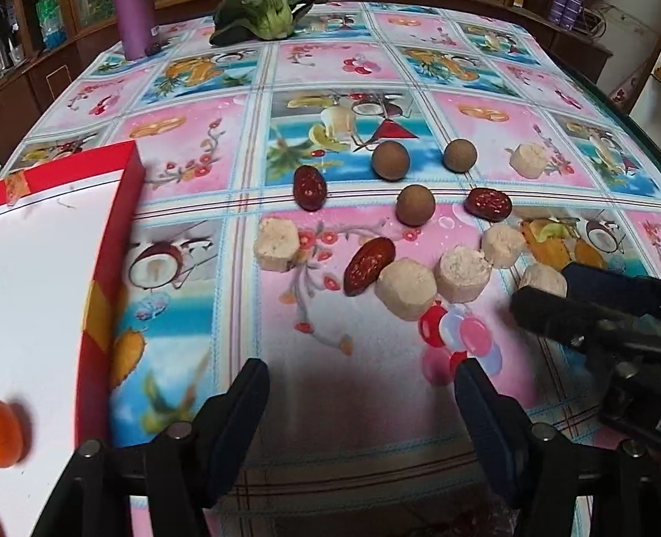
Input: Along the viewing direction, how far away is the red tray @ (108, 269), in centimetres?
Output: 14.0 centimetres
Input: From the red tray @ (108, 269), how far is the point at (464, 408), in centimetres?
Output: 16.7 centimetres
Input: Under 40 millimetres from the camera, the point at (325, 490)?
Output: no
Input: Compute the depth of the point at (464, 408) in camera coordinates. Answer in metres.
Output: 0.098 metres
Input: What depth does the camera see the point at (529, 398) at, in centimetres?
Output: 12.3 centimetres
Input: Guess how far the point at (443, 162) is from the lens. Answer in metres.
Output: 0.214 metres
